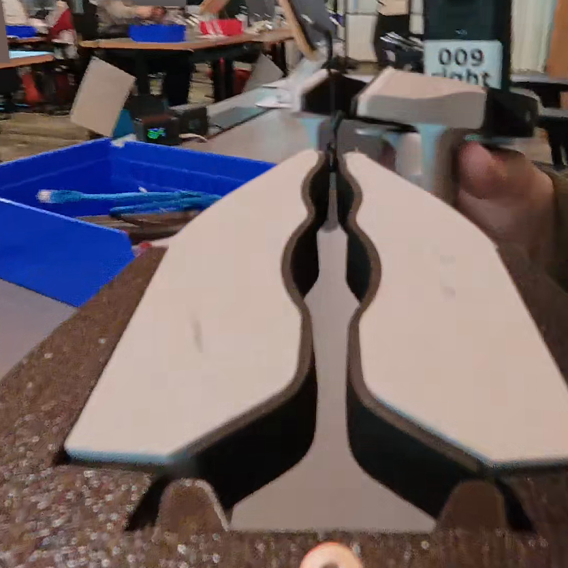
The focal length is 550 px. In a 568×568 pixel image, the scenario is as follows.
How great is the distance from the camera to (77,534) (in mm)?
63

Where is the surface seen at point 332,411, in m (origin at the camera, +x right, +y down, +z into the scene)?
(0.037, 0.083, 0.397)

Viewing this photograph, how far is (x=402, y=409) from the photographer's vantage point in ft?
0.23

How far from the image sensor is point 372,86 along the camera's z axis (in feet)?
0.51

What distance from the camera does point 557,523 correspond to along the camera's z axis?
0.193 ft

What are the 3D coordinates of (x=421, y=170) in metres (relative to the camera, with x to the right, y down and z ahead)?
(0.049, -0.041, 0.185)

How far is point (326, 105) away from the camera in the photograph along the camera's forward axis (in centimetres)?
17.6

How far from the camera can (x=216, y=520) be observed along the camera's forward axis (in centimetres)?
6.2

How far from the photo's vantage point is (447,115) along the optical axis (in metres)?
0.17

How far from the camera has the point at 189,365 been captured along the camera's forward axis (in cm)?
7.7

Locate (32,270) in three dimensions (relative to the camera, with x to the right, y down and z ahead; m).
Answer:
(-0.236, -0.021, 0.554)

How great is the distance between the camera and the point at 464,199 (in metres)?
0.24
